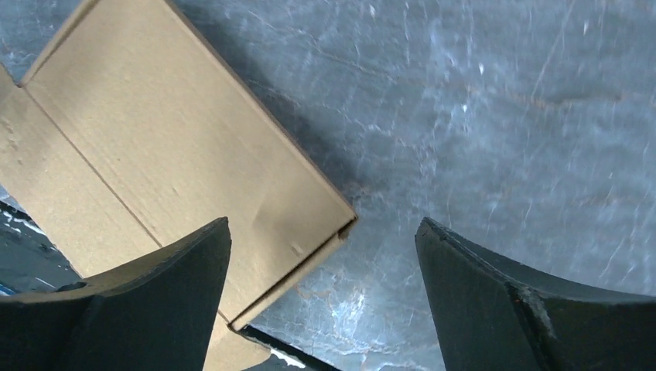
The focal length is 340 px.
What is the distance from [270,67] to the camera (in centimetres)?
21.3

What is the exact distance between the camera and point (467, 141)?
20.1 cm

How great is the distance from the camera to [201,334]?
11.3cm

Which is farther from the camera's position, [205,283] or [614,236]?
[614,236]

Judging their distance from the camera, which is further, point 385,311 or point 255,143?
point 385,311

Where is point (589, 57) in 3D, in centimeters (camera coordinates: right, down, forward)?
(14.7, -7.2, 18.6)

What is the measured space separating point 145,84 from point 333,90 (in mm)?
105

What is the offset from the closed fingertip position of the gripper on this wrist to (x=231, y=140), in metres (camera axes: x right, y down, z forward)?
(-0.046, -0.040, 0.019)

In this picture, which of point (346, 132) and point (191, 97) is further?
point (346, 132)

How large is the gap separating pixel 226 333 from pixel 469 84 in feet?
0.649

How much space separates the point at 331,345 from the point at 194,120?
17.1cm

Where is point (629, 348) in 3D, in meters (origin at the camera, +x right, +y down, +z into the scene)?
(0.045, 0.024, 0.049)

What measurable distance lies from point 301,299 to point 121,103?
0.530 ft

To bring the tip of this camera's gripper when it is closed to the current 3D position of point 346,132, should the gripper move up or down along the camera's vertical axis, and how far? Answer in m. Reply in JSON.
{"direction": "up", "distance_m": 0.051}

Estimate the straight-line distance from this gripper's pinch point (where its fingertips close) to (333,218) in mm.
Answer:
18

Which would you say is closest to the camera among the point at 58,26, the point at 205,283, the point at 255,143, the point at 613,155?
the point at 205,283

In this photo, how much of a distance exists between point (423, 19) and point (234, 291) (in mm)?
188

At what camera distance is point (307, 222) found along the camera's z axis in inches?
6.61

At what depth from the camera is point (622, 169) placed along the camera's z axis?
19.0 centimetres

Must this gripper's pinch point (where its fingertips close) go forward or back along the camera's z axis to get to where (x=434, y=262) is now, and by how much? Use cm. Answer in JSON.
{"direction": "back", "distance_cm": 2.5}

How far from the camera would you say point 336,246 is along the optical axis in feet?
0.551

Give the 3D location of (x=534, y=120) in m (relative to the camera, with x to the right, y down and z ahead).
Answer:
(0.122, -0.039, 0.194)

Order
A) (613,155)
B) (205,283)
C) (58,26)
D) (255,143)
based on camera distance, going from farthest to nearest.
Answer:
(58,26), (613,155), (255,143), (205,283)

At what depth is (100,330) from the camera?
0.063 m

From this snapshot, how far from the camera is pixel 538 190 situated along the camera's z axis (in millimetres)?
199

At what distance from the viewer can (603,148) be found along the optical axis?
0.191 m

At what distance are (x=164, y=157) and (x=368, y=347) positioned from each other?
0.582 feet
